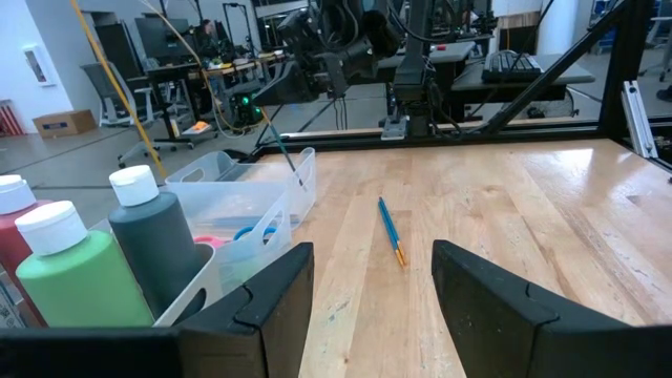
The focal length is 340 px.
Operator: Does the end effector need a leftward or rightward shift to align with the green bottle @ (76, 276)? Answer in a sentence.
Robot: The lateral correction needed for the green bottle @ (76, 276) is to the left.
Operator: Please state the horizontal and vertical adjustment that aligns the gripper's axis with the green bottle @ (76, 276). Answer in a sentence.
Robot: In gripper coordinates, pointing the fingers straight at the green bottle @ (76, 276) calls for a shift of 0.160 metres left and 0.055 metres down.
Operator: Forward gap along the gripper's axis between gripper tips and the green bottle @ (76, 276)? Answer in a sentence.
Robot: In the gripper's forward direction, the gap from the tips to the green bottle @ (76, 276) measures 0.067 metres.
